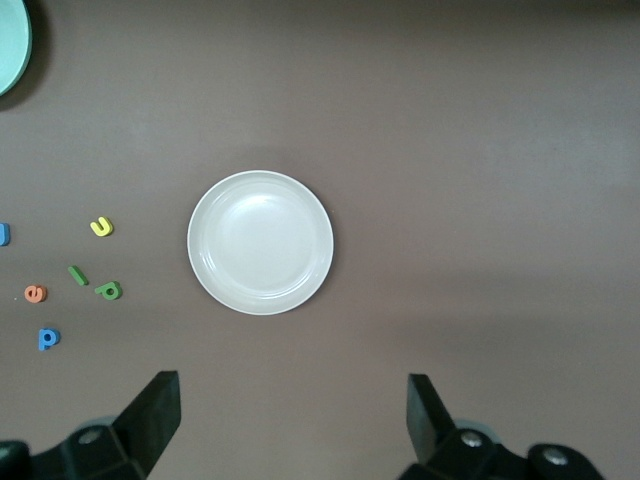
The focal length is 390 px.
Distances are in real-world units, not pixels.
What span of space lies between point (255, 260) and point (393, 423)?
12.67 inches

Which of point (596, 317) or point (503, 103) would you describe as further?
point (596, 317)

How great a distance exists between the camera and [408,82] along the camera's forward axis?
521mm

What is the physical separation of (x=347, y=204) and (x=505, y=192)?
0.725 ft

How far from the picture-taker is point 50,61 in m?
0.52

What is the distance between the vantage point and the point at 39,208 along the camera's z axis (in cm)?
55.0

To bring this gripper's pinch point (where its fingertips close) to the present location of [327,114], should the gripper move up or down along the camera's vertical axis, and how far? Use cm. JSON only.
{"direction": "up", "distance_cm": 23.3}

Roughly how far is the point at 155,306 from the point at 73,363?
0.16m

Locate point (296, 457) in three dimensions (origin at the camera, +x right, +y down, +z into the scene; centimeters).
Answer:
(-4.0, 33.3, 59.3)

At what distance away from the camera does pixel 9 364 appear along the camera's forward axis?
1.907ft

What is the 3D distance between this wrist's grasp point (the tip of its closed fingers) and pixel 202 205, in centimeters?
40.4

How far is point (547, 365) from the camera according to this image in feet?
1.86

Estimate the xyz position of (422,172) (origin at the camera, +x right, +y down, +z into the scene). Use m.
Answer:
(0.138, -0.096, 0.536)

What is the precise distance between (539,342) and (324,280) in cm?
32.9

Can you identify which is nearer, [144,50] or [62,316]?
[144,50]

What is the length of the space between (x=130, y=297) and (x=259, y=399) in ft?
0.80

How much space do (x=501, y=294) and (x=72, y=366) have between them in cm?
64.7

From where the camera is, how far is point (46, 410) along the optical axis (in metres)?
0.59

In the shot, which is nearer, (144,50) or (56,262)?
(144,50)

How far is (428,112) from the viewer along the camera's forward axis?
1.724 feet

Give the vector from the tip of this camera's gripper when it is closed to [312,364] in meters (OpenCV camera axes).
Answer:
(-0.004, 0.122, 0.409)

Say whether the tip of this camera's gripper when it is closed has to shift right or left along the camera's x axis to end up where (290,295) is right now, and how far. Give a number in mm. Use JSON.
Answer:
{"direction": "left", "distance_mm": 35}

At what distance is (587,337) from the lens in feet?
1.84

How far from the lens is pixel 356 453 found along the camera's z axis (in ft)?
1.93

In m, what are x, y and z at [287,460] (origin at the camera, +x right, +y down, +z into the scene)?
(-0.054, 0.338, 0.593)
